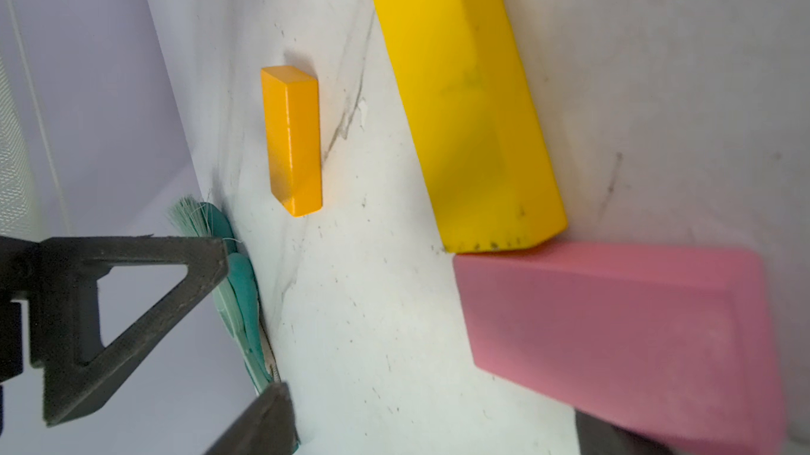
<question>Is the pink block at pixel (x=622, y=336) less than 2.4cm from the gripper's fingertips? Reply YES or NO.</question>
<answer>NO</answer>
